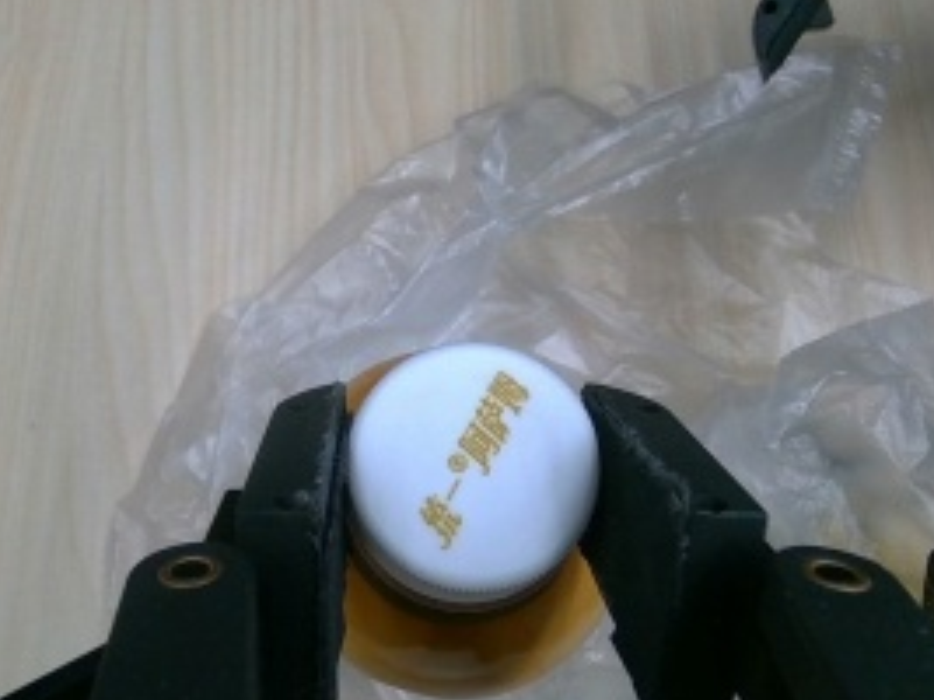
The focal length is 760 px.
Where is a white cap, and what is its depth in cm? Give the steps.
Location: (473, 460)
Edges: (473, 344), (473, 607)
Size in the image = 607 − 344 = 263 px
Real size ≈ 3.2 cm
Depth = focal length × real size / size in the image = 760 × 3.2 / 263 = 9.2 cm
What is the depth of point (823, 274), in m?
0.283
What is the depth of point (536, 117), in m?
0.298
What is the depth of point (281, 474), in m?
0.081
